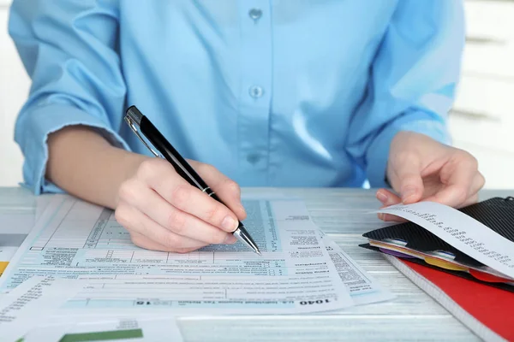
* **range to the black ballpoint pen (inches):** 25.2
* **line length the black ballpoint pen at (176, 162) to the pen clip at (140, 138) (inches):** 1.6
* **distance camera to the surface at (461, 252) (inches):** 23.7
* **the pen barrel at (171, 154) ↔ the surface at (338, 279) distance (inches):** 5.5
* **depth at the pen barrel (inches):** 25.2
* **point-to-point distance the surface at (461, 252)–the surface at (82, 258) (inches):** 9.4
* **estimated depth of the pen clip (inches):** 26.2
